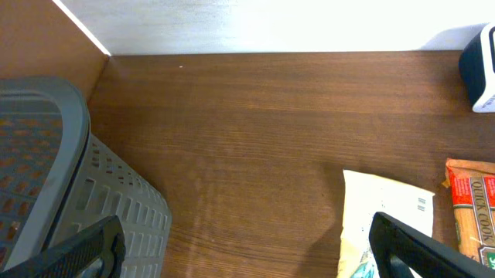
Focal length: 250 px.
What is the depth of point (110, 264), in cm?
8.8
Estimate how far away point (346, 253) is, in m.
0.354
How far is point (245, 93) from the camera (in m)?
0.531
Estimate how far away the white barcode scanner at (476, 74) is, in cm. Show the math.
Real size: about 12.9 cm
Opposite edges: (476, 35), (476, 111)
Size in pixels = 111 - 35 = 76 px
Distance = focal length * real size / size in pixels = 250 * 12.9 / 76 = 42.4 cm
